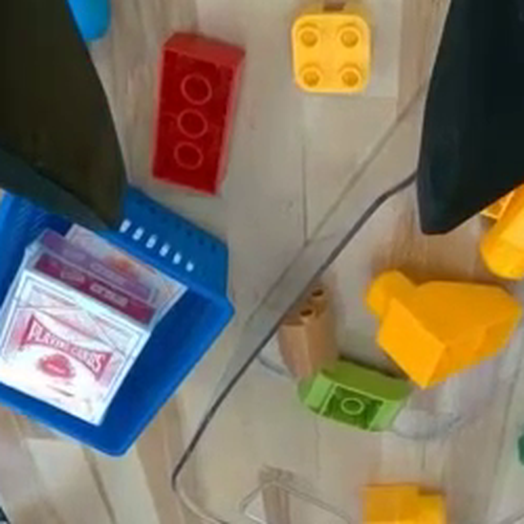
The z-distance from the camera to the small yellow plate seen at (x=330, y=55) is 11 in.
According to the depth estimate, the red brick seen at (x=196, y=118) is 12 in from the camera.
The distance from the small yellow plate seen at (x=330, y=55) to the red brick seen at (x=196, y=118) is 3 in.
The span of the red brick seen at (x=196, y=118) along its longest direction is 3 in.
